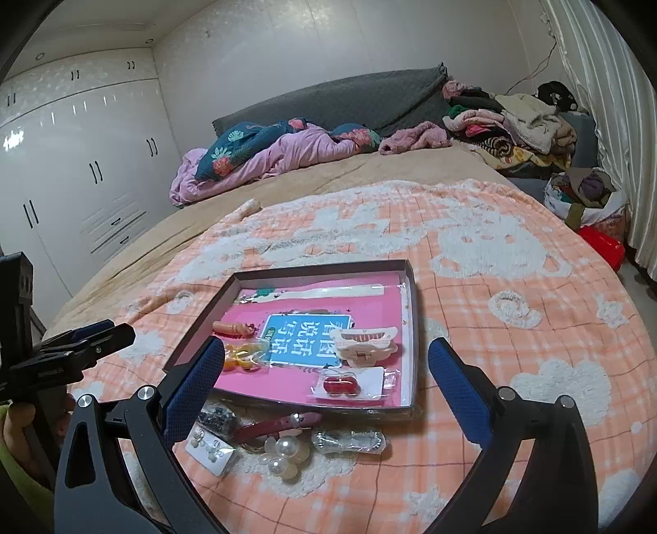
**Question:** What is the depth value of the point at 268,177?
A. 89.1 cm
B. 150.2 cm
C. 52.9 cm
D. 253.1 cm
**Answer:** B

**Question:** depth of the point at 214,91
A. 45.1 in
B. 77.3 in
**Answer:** B

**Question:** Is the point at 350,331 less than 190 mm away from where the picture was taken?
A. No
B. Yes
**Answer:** A

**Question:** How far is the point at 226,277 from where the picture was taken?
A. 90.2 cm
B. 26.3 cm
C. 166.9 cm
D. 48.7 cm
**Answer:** D

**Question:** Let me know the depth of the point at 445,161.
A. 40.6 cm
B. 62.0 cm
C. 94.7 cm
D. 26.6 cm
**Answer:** C

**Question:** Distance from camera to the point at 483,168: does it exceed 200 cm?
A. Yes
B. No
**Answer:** B

